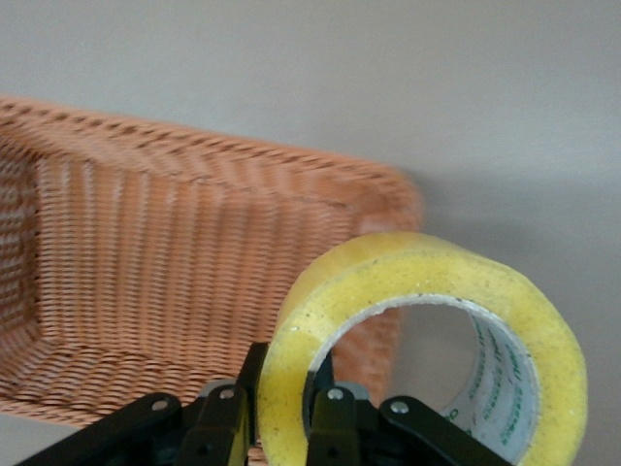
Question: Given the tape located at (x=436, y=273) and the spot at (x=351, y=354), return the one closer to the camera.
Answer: tape located at (x=436, y=273)

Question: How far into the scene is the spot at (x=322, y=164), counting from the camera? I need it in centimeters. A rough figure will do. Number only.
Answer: 25

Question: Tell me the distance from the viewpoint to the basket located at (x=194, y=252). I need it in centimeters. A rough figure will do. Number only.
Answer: 32

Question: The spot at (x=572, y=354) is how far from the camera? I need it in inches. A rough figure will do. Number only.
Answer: 5

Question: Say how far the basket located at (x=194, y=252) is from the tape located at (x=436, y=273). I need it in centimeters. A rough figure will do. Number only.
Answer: 25

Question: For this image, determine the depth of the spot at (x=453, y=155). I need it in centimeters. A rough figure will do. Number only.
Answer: 30

